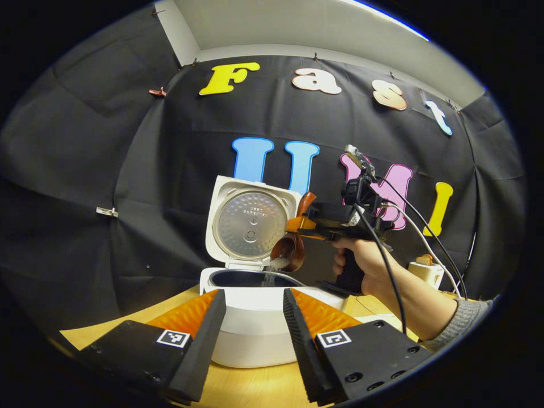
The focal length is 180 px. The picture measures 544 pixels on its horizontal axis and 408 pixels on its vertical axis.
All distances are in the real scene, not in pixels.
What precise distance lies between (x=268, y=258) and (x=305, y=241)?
0.774 ft

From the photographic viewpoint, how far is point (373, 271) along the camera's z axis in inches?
7.65

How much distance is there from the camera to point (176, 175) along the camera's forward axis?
26.63 inches

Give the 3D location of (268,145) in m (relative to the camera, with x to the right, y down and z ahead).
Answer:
(-0.008, -0.249, 0.654)

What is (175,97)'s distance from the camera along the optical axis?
27.34 inches

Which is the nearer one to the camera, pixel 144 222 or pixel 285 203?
pixel 285 203

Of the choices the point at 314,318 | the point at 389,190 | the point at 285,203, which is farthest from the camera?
the point at 389,190

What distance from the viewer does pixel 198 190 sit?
670 mm

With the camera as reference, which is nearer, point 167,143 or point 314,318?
point 314,318

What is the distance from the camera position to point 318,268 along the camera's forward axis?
0.671 m

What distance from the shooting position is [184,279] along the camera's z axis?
664 millimetres

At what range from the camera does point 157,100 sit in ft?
2.177

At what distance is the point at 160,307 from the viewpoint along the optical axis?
28.3 cm

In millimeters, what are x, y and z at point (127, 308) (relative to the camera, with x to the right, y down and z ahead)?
(-583, 492, 442)

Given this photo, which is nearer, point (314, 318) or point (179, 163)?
point (314, 318)

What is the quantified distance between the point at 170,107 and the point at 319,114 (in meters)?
0.715

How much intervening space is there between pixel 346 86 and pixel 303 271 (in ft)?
3.200

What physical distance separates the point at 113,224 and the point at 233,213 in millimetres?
544

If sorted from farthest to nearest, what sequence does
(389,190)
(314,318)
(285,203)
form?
1. (389,190)
2. (285,203)
3. (314,318)

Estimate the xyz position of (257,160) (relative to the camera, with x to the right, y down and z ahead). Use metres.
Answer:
(-0.051, -0.183, 0.654)

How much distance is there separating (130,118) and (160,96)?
0.251 meters

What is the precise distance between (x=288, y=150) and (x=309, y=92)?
1.182ft

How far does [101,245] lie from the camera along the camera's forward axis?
446mm
